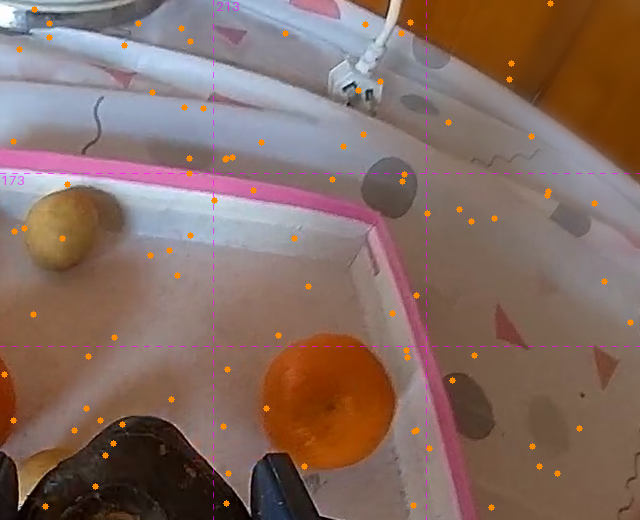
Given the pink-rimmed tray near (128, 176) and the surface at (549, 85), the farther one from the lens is the surface at (549, 85).
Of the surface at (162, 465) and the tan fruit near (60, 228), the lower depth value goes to the surface at (162, 465).
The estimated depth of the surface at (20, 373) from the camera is 167 mm.
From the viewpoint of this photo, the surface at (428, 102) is 432 mm away.
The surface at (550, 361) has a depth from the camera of 299 mm.
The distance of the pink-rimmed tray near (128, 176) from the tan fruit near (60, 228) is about 35 mm.
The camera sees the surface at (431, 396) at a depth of 199 mm.
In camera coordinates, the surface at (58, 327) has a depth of 185 mm.
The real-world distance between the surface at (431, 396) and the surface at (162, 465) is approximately 116 mm.
